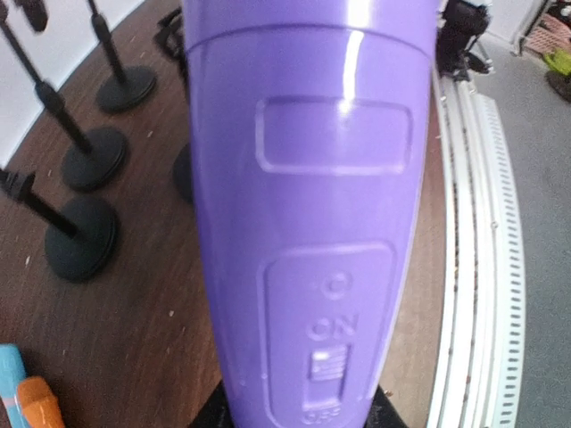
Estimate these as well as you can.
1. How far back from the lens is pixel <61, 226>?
Approx. 0.267 meters
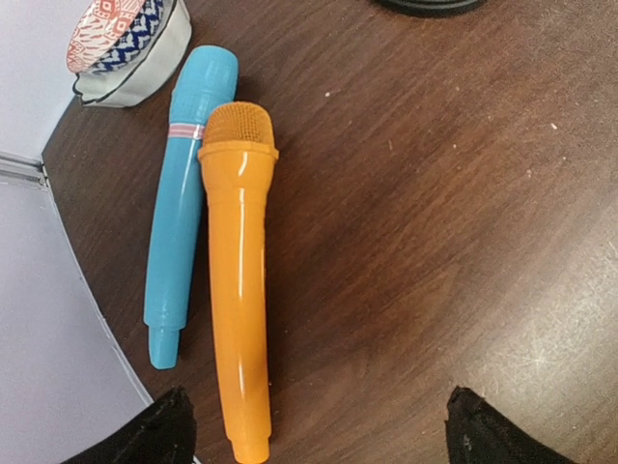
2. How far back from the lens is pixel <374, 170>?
Approx. 0.194 meters
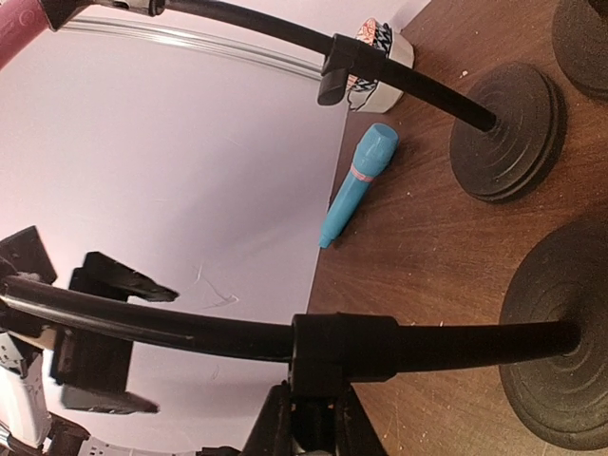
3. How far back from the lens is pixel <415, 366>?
Approx. 0.087 meters
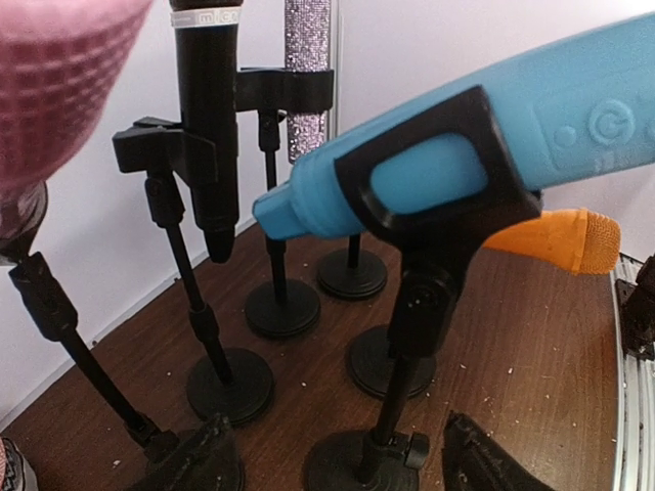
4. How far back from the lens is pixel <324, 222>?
Approx. 0.103 meters
